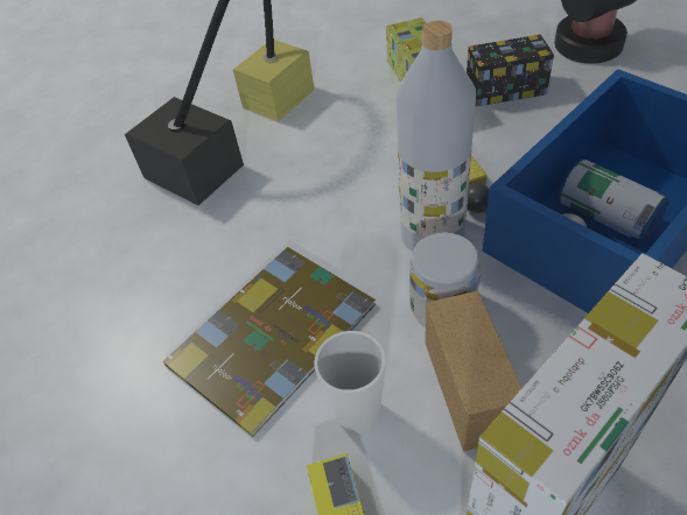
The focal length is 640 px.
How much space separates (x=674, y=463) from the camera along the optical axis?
656mm

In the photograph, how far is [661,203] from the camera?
2.608 ft

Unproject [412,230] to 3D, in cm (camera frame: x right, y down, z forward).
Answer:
(9.0, -3.6, 83.4)

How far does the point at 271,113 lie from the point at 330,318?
43.0 centimetres

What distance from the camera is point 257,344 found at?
783mm

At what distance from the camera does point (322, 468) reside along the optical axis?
64.9cm

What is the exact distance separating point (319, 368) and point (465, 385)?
0.484ft

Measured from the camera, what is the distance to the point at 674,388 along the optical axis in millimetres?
708

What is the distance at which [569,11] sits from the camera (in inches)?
42.23

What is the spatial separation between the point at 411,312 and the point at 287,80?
18.45 inches

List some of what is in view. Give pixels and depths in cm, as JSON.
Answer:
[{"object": "can", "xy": [612, 200], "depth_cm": 81.6}, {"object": "bottle", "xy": [434, 139], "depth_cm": 70.4}, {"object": "box", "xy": [510, 69], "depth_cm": 100.8}]

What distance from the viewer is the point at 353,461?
0.688m

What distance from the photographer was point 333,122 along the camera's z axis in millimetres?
1062

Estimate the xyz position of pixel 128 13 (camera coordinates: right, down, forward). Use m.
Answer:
(-0.455, -0.518, 1.360)
